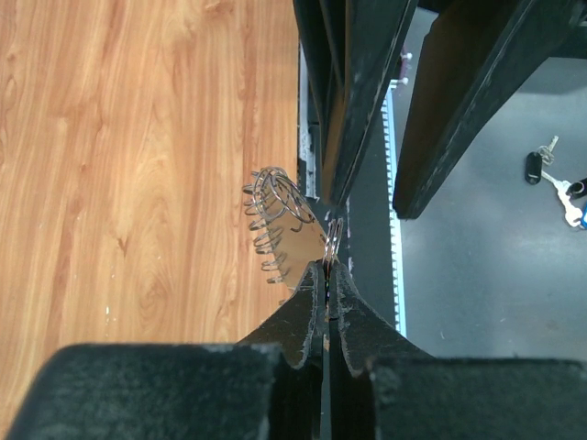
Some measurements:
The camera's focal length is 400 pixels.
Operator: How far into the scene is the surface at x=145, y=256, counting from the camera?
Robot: It's roughly 0.479 m from the lens.
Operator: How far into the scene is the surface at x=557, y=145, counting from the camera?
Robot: It's roughly 0.542 m from the lens.
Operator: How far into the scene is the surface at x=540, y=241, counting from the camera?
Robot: It's roughly 0.501 m from the lens.
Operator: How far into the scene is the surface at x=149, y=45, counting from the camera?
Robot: It's roughly 0.557 m from the lens.
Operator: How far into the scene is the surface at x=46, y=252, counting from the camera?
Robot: It's roughly 0.476 m from the lens.
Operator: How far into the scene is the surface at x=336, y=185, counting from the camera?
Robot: It's roughly 0.123 m from the lens.
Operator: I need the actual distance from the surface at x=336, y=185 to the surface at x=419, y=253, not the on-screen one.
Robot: It's about 0.399 m.
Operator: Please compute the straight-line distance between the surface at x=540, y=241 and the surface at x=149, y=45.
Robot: Straight line: 0.591 m.
